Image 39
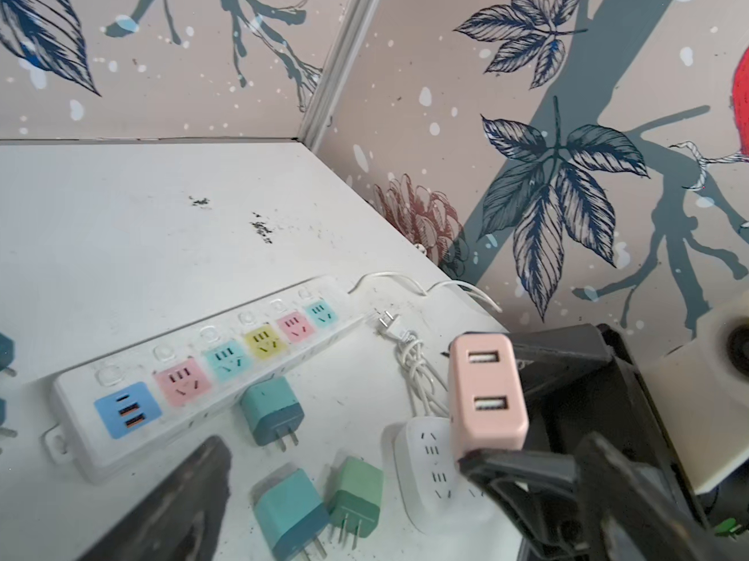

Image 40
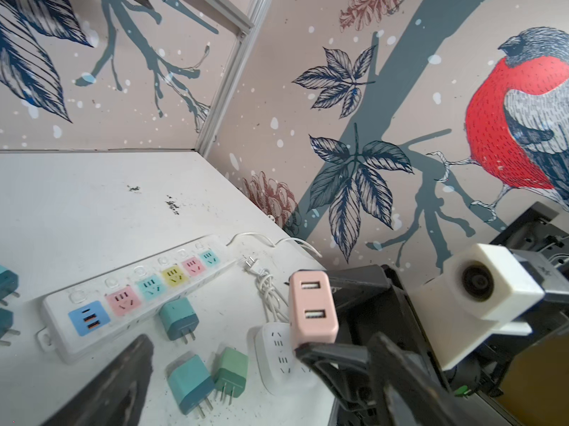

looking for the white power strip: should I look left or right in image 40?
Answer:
Left.
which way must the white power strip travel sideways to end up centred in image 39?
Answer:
Right.
